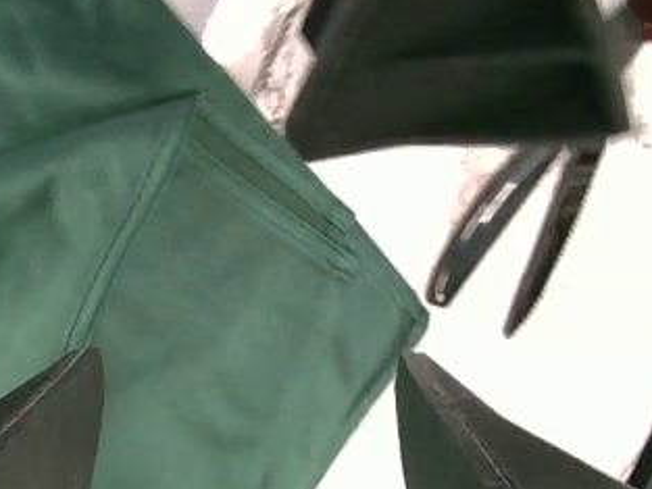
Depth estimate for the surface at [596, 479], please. About 0.088 m
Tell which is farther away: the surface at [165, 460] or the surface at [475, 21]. The surface at [165, 460]
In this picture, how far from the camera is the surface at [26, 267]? About 0.220 m
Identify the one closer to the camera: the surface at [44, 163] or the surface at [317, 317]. The surface at [44, 163]
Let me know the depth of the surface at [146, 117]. About 0.234 m
